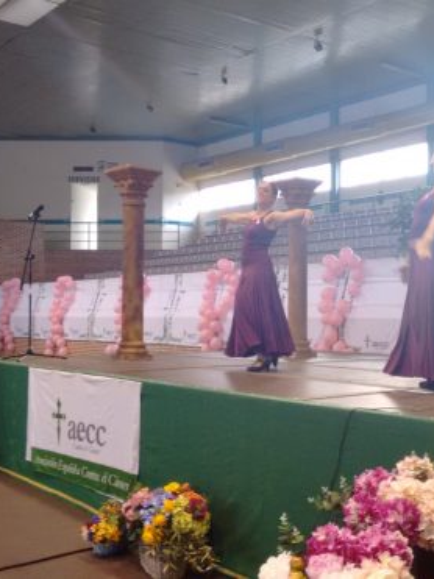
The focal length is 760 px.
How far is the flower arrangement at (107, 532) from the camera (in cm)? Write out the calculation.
Edge pixels: (108, 500), (108, 557)
Actual span ≈ 26.6 cm
Span in pixels = 557 − 500 = 57 px
Depth = focal length × actual span ÷ span in pixels = 760 × 26.6 ÷ 57 = 354.7 cm
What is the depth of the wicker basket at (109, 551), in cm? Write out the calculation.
Edge pixels: (92, 551), (123, 549)
Actual span ≈ 14.4 cm
Span in pixels = √((123 − 92)² + (551 − 549)²) = 31 px
Depth = focal length × actual span ÷ span in pixels = 760 × 14.4 ÷ 31 = 353.0 cm
